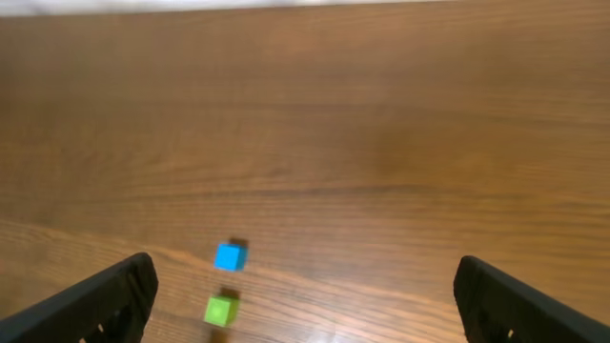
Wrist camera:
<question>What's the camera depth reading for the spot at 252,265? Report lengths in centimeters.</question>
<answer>37.2</answer>
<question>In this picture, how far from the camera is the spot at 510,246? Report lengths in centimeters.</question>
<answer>32.0</answer>
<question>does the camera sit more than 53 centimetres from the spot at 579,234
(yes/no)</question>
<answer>No</answer>
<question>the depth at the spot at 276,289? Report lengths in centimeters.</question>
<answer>35.7</answer>
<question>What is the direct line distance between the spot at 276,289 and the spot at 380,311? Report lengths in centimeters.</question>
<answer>11.6</answer>
